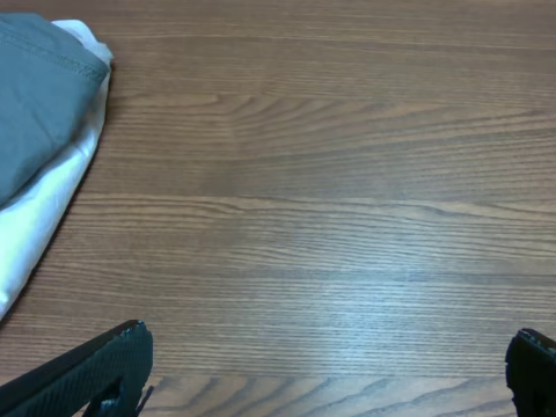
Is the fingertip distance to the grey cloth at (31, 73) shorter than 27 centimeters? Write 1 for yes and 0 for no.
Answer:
0
